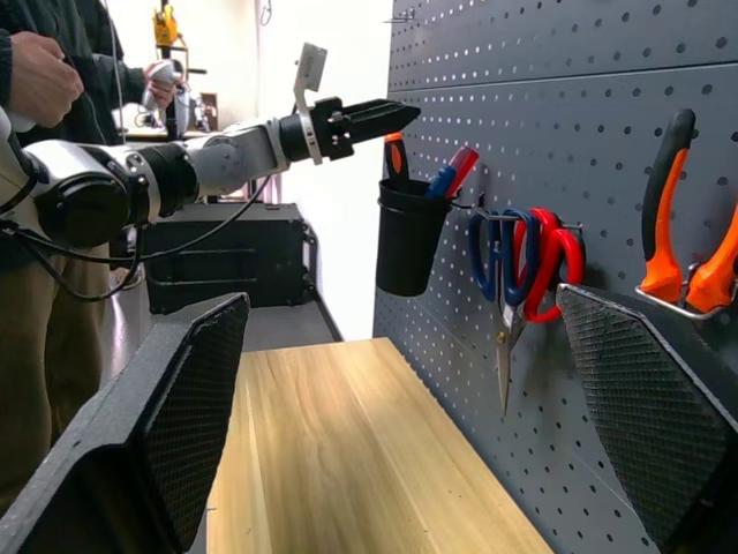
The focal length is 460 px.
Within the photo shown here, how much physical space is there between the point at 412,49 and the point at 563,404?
0.489m

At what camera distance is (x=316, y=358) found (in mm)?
712

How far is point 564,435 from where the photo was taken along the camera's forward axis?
1.256ft

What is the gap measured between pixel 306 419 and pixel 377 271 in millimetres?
211

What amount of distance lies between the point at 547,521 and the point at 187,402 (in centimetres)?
44.7

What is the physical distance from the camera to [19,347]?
846 mm

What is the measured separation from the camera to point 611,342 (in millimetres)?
84

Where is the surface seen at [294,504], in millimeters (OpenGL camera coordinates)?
(-69, -222, -436)

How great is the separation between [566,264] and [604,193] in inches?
2.21

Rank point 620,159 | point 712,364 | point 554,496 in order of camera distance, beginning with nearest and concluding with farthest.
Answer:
point 712,364 → point 620,159 → point 554,496

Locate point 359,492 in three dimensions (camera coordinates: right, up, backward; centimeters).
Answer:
(-0.7, -21.8, -45.5)

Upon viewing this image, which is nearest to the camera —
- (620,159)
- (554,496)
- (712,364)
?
(712,364)

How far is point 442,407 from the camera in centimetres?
60.0

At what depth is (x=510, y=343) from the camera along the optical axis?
0.393 meters

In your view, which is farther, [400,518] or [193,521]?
[400,518]

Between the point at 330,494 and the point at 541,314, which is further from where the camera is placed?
the point at 330,494

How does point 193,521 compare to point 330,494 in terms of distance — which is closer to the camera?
point 193,521

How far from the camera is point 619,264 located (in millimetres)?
311

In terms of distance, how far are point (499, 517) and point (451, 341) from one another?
0.680 feet

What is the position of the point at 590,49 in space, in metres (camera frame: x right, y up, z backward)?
(0.160, 0.161, -0.321)

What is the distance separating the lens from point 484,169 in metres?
0.461

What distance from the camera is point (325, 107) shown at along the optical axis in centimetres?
44.2

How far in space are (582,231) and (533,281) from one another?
0.174ft
